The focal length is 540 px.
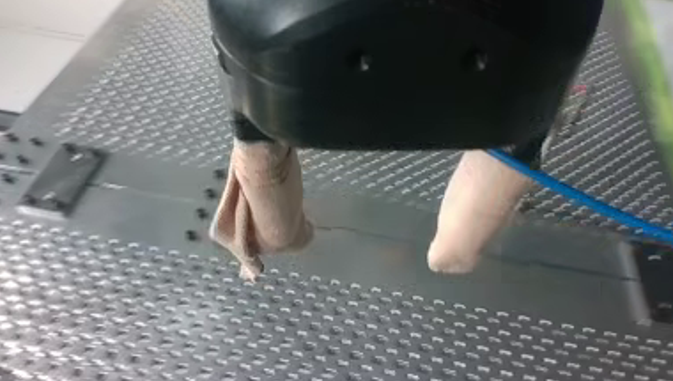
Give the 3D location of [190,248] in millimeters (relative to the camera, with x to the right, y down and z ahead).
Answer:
(-144, 58, 531)

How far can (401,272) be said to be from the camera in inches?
20.78

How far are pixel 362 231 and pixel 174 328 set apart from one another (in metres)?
0.21

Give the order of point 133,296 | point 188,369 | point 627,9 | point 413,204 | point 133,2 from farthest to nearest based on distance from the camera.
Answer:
point 627,9, point 133,2, point 413,204, point 133,296, point 188,369

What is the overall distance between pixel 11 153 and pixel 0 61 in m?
1.38

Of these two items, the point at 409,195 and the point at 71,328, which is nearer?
the point at 71,328

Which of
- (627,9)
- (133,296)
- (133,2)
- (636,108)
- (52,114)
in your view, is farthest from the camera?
(627,9)

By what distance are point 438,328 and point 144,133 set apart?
0.41 meters

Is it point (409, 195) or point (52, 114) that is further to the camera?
point (52, 114)

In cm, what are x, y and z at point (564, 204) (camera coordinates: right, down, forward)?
(25.8, 1.6, 60.8)

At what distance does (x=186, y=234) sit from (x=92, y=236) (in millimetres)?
90

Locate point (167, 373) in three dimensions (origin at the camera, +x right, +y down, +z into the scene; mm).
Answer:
(-139, 150, 443)

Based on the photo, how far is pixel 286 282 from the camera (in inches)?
20.09

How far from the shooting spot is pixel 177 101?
68.8 cm

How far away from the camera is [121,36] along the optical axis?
78.0cm

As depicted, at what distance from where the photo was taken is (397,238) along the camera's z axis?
1.830ft

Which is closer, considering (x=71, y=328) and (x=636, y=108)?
(x=71, y=328)

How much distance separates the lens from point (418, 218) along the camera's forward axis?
0.58 meters

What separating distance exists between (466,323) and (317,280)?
0.473ft

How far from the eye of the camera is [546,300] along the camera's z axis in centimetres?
51.6

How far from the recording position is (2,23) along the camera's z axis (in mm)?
1860

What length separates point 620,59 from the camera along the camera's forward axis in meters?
0.83

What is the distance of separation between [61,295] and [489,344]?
387 mm
